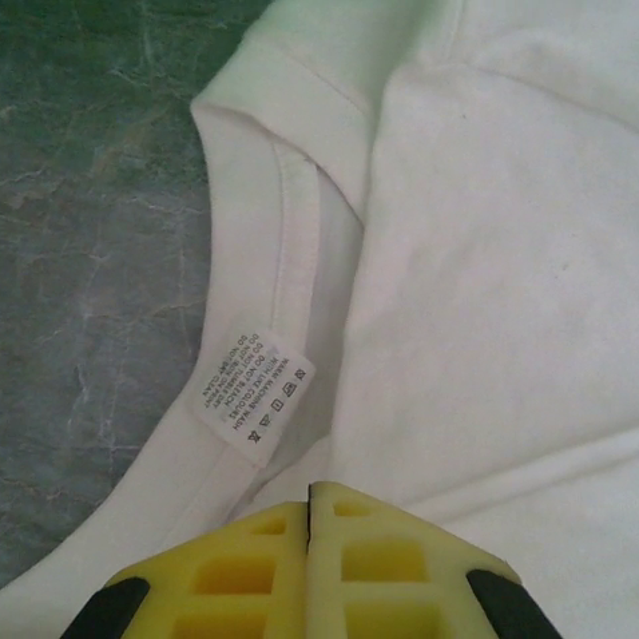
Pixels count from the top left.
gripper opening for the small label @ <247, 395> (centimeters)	2.5
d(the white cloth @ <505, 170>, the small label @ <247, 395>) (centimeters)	10.1
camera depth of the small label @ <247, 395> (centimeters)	14.4
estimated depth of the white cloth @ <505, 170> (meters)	0.157
